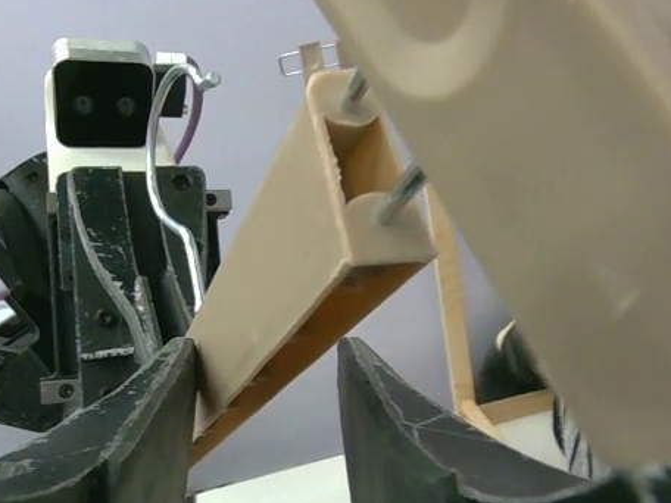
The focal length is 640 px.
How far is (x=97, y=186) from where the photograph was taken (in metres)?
0.24

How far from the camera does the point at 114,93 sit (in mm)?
261

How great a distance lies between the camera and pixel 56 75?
9.80 inches

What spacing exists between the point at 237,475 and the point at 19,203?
0.61 meters

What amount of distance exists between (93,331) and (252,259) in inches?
5.28

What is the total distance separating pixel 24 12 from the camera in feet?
2.11

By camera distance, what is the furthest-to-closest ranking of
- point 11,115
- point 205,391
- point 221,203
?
point 11,115 > point 221,203 > point 205,391

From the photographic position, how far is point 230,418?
0.13m

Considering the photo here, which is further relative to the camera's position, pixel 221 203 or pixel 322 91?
pixel 221 203

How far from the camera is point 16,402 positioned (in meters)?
0.35

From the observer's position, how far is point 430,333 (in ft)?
2.74

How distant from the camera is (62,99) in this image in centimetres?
25.4

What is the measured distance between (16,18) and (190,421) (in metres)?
0.67

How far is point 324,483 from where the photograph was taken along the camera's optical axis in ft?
2.44

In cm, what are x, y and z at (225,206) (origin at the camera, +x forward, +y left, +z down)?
(27.5, 4.8, -2.0)

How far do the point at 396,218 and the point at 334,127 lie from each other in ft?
0.05

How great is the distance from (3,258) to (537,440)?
63.2cm

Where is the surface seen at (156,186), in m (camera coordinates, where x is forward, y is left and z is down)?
(0.251, 0.072, -0.026)

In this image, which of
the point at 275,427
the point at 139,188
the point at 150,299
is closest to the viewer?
the point at 150,299

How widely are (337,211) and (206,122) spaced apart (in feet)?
2.19

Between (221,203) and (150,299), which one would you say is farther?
(221,203)

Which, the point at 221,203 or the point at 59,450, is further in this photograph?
the point at 221,203

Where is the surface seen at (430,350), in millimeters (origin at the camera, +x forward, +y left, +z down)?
(843, -122, 130)
